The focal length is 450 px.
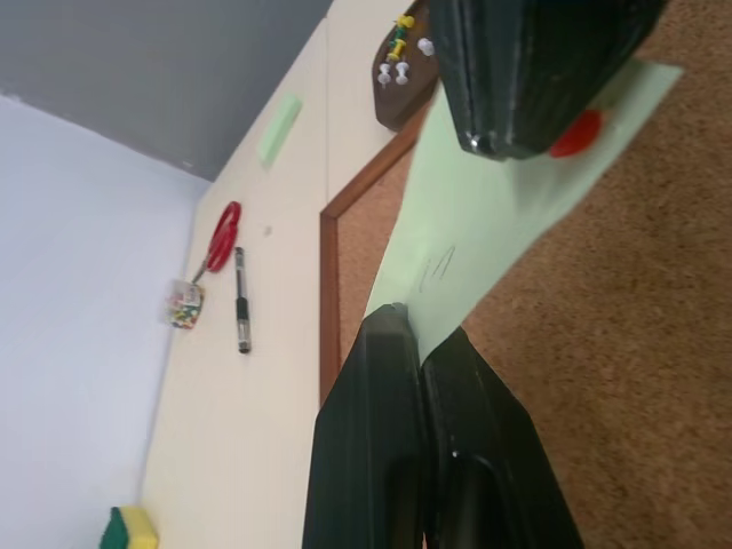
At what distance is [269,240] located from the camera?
431 millimetres

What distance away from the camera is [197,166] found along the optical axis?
2.683 ft

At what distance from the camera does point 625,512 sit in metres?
0.112

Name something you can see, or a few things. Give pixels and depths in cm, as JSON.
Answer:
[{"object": "red pushpin", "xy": [572, 133], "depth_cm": 6.1}]

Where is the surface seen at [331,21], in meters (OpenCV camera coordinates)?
(-0.037, -0.287, 0.500)

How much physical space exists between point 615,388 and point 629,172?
0.067 m

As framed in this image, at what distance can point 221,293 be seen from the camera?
0.509 metres

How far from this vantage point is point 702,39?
5.24 inches

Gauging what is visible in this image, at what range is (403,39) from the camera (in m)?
0.300

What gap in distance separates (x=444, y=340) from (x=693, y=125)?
4.38 inches

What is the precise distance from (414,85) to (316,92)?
0.219 m

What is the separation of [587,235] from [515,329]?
0.039 metres

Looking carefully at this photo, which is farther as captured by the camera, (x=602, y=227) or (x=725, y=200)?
(x=602, y=227)

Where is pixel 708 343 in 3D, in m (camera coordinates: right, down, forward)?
(0.084, 0.016, 0.109)

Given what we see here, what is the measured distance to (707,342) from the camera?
0.358 ft

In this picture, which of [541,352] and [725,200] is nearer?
[725,200]

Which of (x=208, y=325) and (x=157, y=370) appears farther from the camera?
(x=157, y=370)

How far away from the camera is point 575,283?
0.467ft
